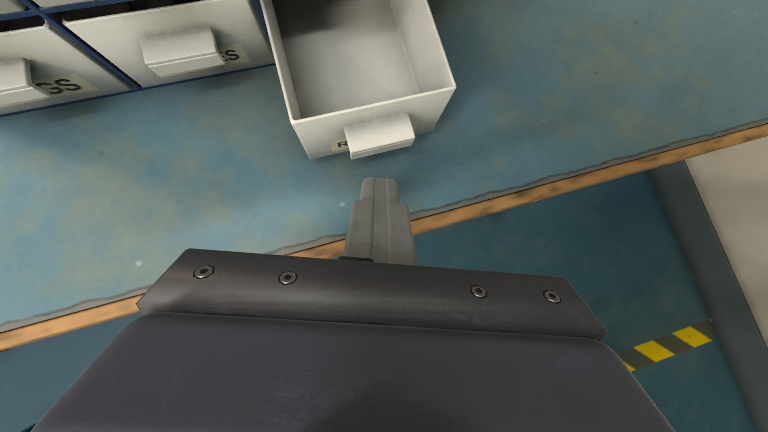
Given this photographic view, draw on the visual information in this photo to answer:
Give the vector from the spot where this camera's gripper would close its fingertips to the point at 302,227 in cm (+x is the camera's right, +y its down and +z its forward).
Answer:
(-5.4, 2.2, 2.7)

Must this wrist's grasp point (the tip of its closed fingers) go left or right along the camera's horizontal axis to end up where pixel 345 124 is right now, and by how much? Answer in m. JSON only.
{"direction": "left", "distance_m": 0.019}

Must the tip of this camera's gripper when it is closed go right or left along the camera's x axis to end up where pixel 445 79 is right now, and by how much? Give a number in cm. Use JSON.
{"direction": "right", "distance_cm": 3.9}

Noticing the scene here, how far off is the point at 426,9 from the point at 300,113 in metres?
0.10

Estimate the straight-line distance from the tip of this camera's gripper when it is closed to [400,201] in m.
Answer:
0.04

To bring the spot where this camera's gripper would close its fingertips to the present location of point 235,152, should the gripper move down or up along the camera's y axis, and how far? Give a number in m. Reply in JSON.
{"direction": "up", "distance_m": 0.031}

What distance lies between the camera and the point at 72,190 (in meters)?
0.18

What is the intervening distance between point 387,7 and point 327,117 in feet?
0.45

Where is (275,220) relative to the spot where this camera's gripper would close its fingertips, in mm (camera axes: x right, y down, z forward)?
(-73, 17, 26)

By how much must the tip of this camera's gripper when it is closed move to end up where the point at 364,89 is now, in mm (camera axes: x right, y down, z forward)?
(-12, -81, 41)

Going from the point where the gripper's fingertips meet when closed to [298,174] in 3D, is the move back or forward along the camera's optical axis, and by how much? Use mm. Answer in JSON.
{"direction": "forward", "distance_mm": 32}

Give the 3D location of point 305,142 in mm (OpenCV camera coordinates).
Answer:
(-48, -45, 166)

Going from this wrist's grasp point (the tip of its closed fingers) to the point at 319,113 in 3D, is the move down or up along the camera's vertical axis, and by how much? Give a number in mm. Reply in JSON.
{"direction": "up", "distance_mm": 61}

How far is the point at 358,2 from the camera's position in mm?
215

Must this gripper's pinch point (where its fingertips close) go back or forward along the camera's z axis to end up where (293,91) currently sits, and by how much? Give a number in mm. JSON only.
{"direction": "forward", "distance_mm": 24}

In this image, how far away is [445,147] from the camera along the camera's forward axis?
0.682 feet

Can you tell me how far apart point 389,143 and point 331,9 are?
0.14m

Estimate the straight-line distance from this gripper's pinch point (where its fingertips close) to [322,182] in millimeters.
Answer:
54

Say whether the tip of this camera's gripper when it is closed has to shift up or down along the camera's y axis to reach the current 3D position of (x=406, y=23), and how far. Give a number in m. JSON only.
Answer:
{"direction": "up", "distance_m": 0.125}

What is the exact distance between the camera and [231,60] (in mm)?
190
